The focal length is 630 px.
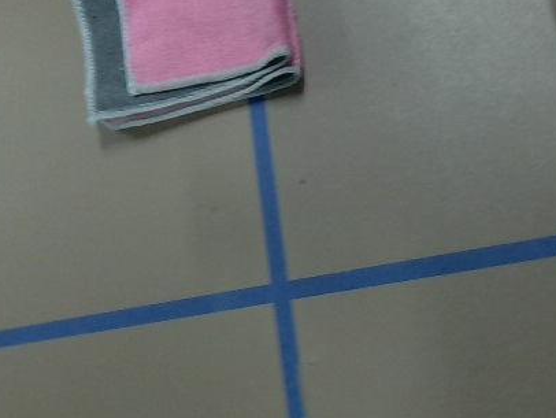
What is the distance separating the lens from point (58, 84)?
0.42 meters

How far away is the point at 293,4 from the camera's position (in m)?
0.38

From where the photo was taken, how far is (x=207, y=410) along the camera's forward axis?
0.35m

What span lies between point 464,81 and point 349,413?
0.18 metres

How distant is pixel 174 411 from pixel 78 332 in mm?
77

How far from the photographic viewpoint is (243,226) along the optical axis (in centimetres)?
35.9

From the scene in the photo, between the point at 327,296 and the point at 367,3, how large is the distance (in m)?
0.17

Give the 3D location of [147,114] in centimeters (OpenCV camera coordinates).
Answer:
(-8.0, -5.8, 39.0)

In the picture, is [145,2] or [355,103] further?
[145,2]

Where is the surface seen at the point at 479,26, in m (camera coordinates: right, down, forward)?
(0.110, -0.099, 0.332)

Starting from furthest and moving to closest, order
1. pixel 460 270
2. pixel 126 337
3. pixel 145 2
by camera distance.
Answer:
pixel 145 2
pixel 126 337
pixel 460 270

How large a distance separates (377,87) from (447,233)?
0.294 ft

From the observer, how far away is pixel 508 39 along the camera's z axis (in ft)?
1.07

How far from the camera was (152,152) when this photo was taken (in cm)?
38.2

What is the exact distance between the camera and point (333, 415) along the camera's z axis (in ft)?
1.08

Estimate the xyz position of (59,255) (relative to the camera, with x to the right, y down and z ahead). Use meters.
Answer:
(-0.132, 0.028, 0.393)

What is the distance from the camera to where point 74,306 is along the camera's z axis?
0.39 m

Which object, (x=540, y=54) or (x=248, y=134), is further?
(x=248, y=134)

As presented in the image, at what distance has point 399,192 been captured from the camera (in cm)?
33.2

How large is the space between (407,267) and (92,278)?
186 mm

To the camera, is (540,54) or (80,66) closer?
(540,54)

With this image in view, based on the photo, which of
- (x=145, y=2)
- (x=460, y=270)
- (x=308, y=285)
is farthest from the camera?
(x=145, y=2)

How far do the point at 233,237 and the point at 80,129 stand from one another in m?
0.13
